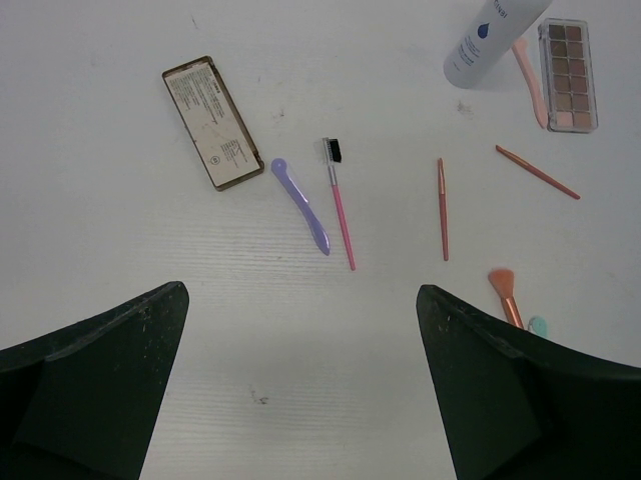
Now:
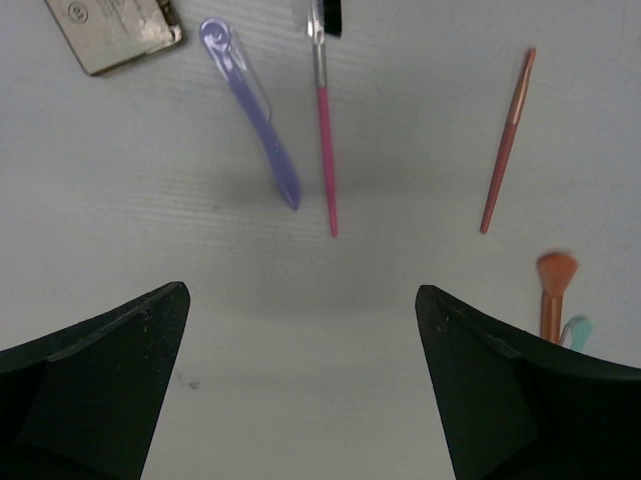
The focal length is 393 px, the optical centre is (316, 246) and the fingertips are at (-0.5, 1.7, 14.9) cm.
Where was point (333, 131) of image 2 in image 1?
[343, 208]
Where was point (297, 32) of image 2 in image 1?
[319, 162]
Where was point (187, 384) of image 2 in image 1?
[258, 399]
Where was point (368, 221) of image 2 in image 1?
[372, 259]
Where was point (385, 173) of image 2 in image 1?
[377, 229]
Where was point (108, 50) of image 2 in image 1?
[227, 175]
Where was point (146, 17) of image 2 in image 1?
[247, 159]
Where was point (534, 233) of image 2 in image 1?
[479, 258]
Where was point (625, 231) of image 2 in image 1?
[537, 252]
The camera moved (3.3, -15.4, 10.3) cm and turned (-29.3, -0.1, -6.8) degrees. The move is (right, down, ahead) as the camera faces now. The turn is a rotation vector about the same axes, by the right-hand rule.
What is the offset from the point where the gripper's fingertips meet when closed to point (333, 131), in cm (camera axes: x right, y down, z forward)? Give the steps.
In image 1: (343, 208)
Lens distortion: small
With the camera's turn undone = (343, 208) rotated by (29.3, 0.1, 6.8) degrees = (368, -22)
Disparity in y = -22 - 131 = -153 px
Pixels from centre = -22 - 246 = -268 px
Depth = (focal length · move down - pixels from centre · move ahead) / disparity = (393 · (-15.4) - (-268) · 10.3) / (-153) = (-6052.2 - (-2760.4)) / (-153) = -3291.8 / (-153) = 21.5 cm
Right of the camera = (x - centre x) · depth / focal length = (333 - 316) · 21.5 / 393 = 0.9 cm
Down from the camera = (y - centre y) · depth / focal length = (131 - 246) · 21.5 / 393 = -6.3 cm
Offset = (right, down, depth) - fingertips = (0.9, -6.3, 21.5) - (-0.5, 1.7, 14.9) = (1.4, -8.0, 6.6) cm
Would closing now pinch that exact spot? no
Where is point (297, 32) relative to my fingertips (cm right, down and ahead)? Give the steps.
In image 1: (319, 162)
Lens distortion: small
With the camera's turn undone = (319, 162) rotated by (29.3, 0.1, 6.8) degrees = (348, -98)
Disparity in y = -98 - 32 = -130 px
Pixels from centre = -98 - 246 = -344 px
Depth = (focal length · move down - pixels from centre · move ahead) / disparity = (393 · (-15.4) - (-344) · 10.3) / (-130) = (-6052.2 - (-3543.2)) / (-130) = -2509 / (-130) = 19.3 cm
Right of the camera = (x - centre x) · depth / focal length = (297 - 316) · 19.3 / 393 = -0.9 cm
Down from the camera = (y - centre y) · depth / focal length = (32 - 246) · 19.3 / 393 = -10.5 cm
Offset = (right, down, depth) - fingertips = (-0.9, -10.5, 19.3) - (-0.5, 1.7, 14.9) = (-0.4, -12.2, 4.4) cm
Would closing now pinch that exact spot? no
